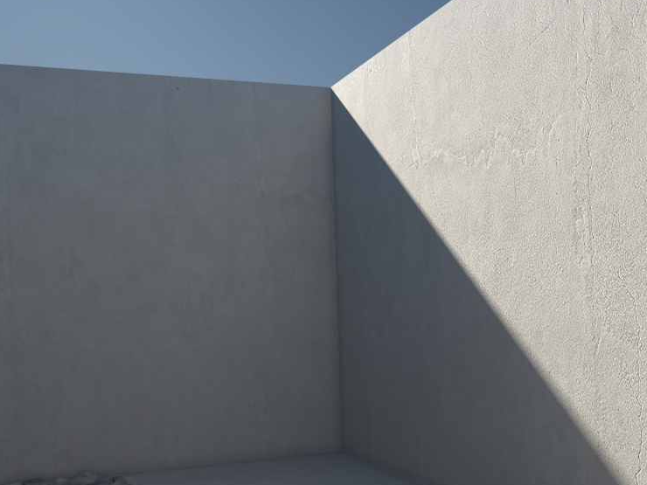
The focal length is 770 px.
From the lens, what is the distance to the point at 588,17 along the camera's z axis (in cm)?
334

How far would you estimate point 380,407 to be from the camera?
5140 mm

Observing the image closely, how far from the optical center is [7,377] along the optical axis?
4.95 meters

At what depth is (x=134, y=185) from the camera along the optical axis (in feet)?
17.6

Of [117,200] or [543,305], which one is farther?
[117,200]

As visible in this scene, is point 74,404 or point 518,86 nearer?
point 518,86

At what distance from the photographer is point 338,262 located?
229 inches

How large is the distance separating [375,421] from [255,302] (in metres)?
1.22

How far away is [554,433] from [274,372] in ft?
8.40

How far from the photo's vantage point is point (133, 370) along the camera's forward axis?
524 centimetres

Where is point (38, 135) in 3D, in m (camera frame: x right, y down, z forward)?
(-1.89, -0.71, 5.16)

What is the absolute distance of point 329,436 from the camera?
5.73m

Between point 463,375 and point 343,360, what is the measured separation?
1.67 meters

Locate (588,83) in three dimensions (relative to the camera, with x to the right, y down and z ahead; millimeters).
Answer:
(1107, -659, 3327)

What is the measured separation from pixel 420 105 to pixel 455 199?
0.71m

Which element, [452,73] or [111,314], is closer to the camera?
[452,73]

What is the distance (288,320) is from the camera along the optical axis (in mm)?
5688

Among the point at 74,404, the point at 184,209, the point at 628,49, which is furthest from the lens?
the point at 184,209

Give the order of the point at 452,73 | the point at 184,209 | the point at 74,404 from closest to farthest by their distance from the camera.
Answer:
the point at 452,73, the point at 74,404, the point at 184,209

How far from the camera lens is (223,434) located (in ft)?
17.8

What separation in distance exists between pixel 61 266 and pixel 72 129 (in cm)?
92

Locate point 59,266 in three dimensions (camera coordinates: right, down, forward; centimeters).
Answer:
(-176, 16, 513)

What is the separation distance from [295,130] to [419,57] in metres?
1.41
